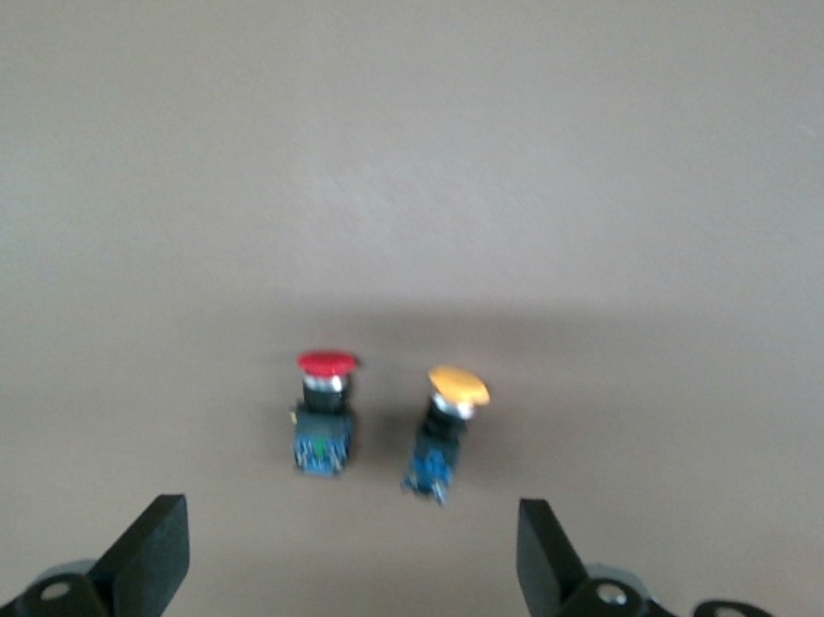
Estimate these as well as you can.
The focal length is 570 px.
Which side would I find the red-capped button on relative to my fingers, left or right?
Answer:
Left.
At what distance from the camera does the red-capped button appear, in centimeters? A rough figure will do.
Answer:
37 centimeters.
